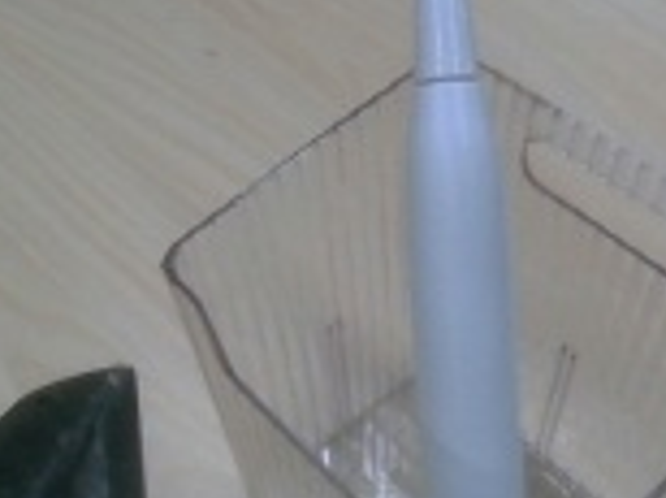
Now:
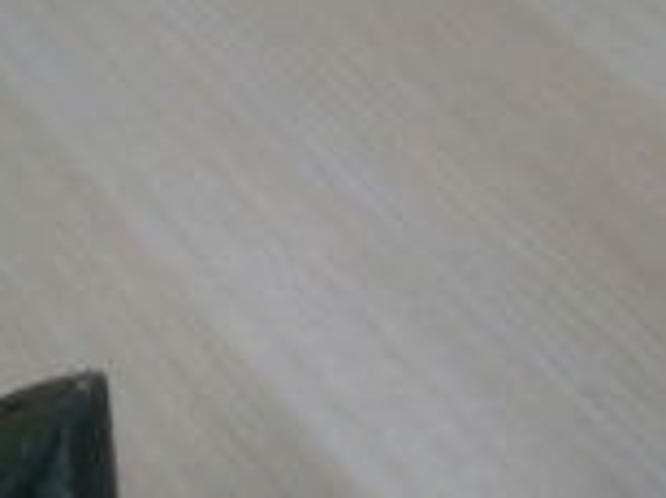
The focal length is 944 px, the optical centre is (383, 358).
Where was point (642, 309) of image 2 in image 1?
out of view
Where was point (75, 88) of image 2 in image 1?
out of view
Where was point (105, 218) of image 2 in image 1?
out of view
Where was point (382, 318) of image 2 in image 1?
out of view
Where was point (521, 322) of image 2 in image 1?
out of view
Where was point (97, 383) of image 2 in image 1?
on the gripper
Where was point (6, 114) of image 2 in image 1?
out of view
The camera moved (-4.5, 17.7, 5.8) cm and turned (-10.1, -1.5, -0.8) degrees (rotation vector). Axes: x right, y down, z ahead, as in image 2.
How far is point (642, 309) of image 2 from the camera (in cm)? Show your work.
Same point in image 1: out of view, so can't triangulate
Depth ≈ 14.2 cm
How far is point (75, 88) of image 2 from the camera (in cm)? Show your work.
Same point in image 1: out of view, so can't triangulate
Depth ≈ 16.4 cm
